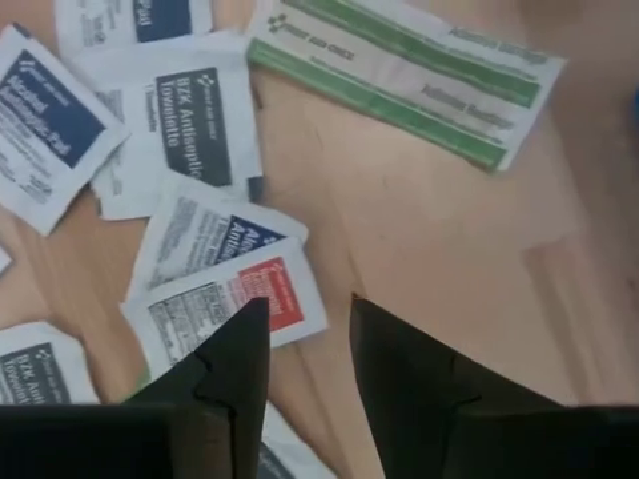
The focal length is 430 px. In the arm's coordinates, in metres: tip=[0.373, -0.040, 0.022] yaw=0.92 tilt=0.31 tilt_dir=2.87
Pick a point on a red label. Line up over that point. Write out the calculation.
Red label: at (266, 284)
Where the gripper would land: (311, 291)
Gap right in the image ≈ -0.015 m
Gap up in the image ≈ 0.003 m
Image right, in the arm's axes = (cos(yaw), sin(yaw)) = (cos(0.92), sin(0.92)) = (0.606, 0.796)
Image up, in the arm's axes = (-sin(yaw), cos(yaw)) = (-0.796, 0.606)
Move = gap right × image right + gap up × image up = -0.015 × (0.606, 0.796) + 0.003 × (-0.796, 0.606) = (-0.011, -0.010) m
New position = tip + move = (0.373, -0.040) + (-0.011, -0.010) = (0.362, -0.050) m
Length of the move = √((-0.011)² + (-0.010)²) = 0.015 m
Lined up before moving (within 0.02 m)? 0.015 < 0.02, so yes
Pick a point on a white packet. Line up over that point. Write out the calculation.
White packet: at (31, 133)
Where the gripper would land: (311, 291)
Gap right in the image ≈ -0.093 m
Gap up in the image ≈ 0.051 m
Image right, in the arm's axes = (cos(yaw), sin(yaw)) = (cos(0.92), sin(0.92)) = (0.606, 0.796)
Image up, in the arm's axes = (-sin(yaw), cos(yaw)) = (-0.796, 0.606)
Move = gap right × image right + gap up × image up = -0.093 × (0.606, 0.796) + 0.051 × (-0.796, 0.606) = (-0.097, -0.043) m
New position = tip + move = (0.373, -0.040) + (-0.097, -0.043) = (0.276, -0.083) m
Length of the move = √((-0.097)² + (-0.043)²) = 0.106 m
Lined up before moving (within 0.02 m)? 0.106 ≥ 0.02, so no
